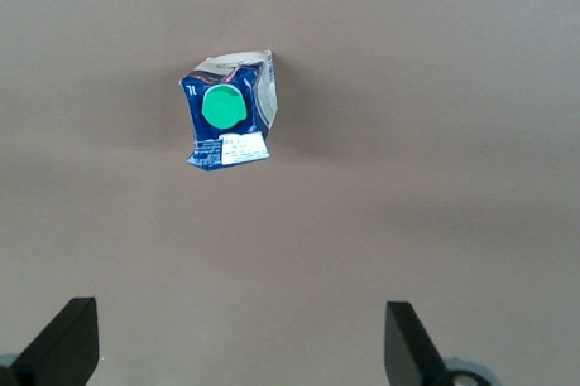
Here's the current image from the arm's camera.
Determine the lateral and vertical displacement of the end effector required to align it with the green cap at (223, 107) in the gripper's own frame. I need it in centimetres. Left: 3.2 cm, then up: 5.5 cm
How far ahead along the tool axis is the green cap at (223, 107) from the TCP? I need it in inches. Approximately 9.6 in
